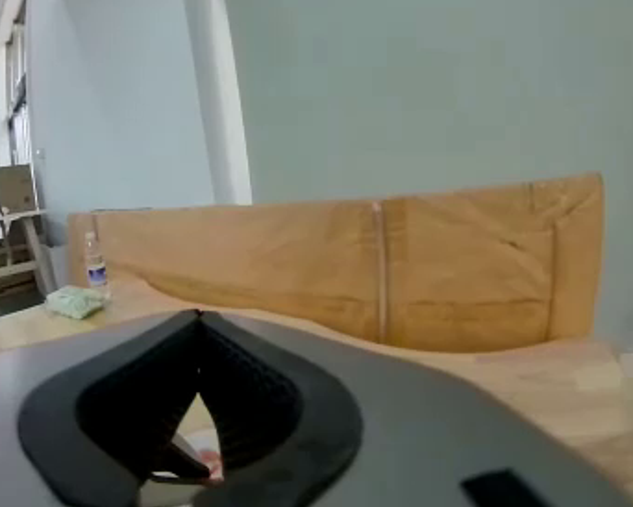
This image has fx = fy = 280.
Input: I want to know how far the surface at 113,117 is from the surface at 446,248. (in inches)
Output: About 51.0 inches apart.
Input: Which is nearest the camera out of the surface at 446,248 and the surface at 430,115?
Output: The surface at 446,248, it seems.
Input: Please verify whether the lens is less than 64 inches from the surface at 208,56. Return a boolean.
Output: True
Input: Is the surface at 6,222 at less than 31 inches from the camera? Return a boolean.
Output: False
Input: What's the camera depth reading for the surface at 115,243 in inches?
Output: Maybe 39.2 inches.
